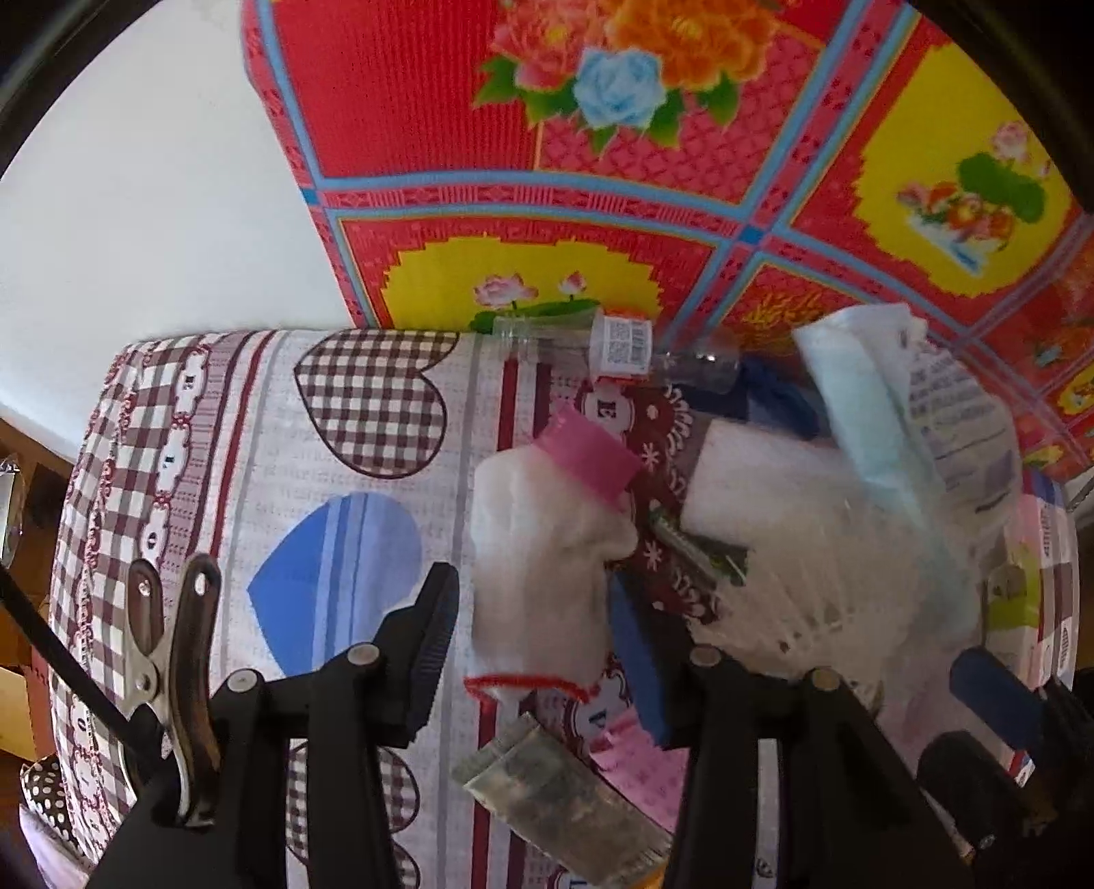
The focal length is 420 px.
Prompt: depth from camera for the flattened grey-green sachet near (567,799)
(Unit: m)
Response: 0.110 m.

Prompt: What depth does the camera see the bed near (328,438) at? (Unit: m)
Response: 0.150 m.

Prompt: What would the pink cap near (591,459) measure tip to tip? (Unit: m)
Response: 0.031 m.

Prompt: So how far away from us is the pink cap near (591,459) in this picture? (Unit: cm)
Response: 12.2 cm.

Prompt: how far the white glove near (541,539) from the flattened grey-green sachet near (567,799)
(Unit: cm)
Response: 9.5 cm.

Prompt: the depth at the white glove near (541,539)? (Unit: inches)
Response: 4.3 in.

